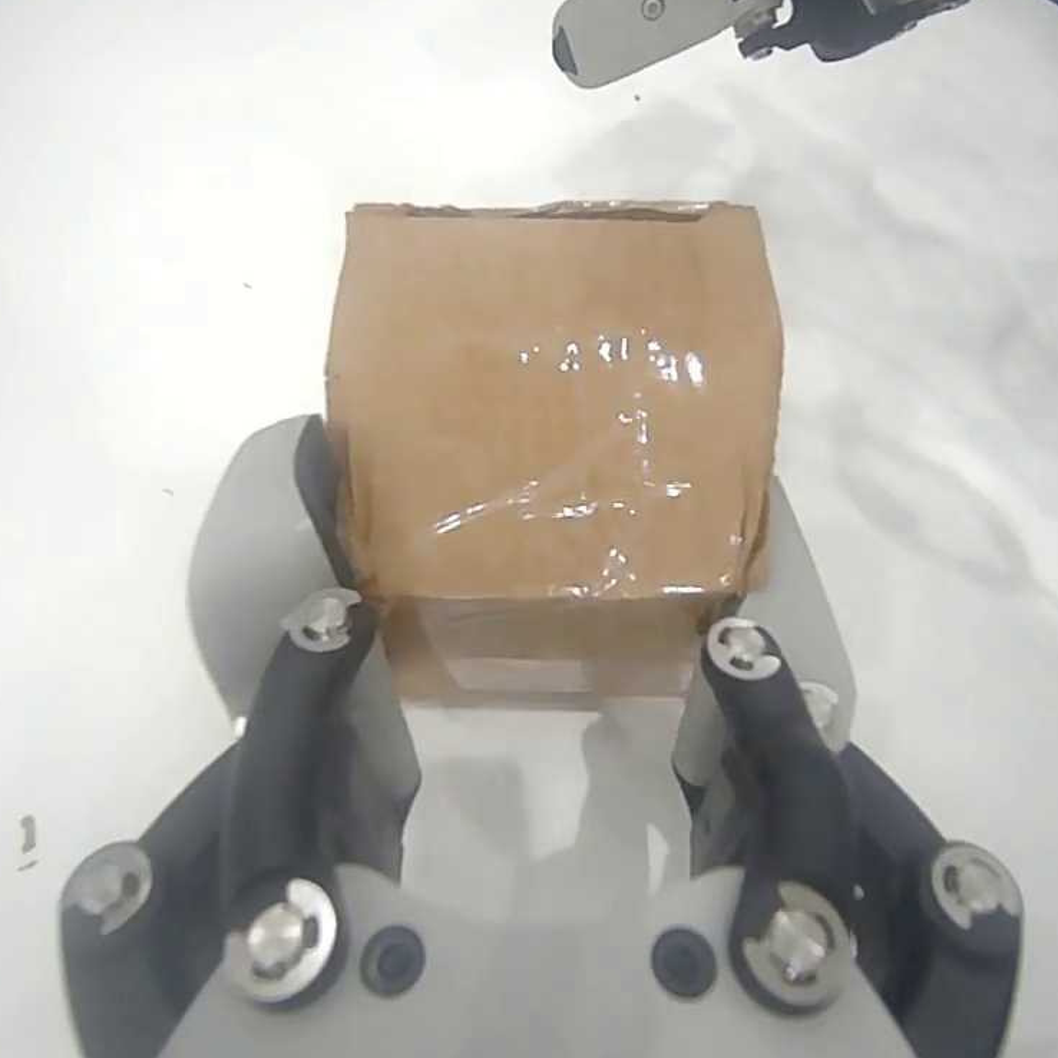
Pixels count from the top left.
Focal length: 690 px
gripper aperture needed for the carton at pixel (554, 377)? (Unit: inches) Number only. 3
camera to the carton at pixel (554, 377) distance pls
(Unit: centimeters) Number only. 11
